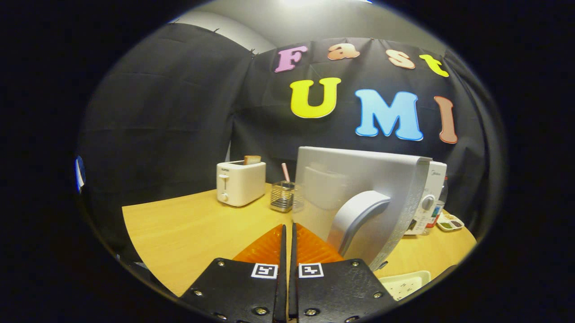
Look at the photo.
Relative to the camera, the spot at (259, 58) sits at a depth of 89.2 centimetres.
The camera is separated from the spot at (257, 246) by 9.6 centimetres.
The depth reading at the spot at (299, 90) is 76.1 centimetres.
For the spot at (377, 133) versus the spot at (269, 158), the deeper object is the spot at (269, 158).
